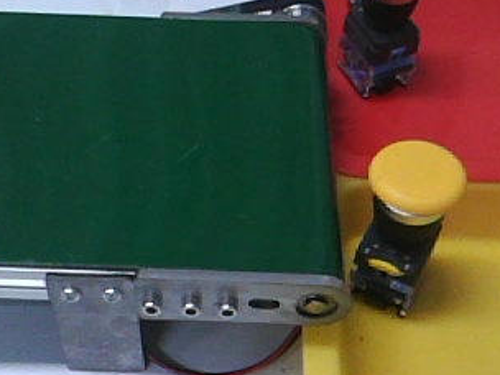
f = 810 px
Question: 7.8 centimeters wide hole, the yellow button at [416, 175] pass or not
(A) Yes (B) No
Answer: (A) Yes

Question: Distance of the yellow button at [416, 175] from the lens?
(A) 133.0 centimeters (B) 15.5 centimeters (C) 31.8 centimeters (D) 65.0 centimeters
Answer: (C) 31.8 centimeters

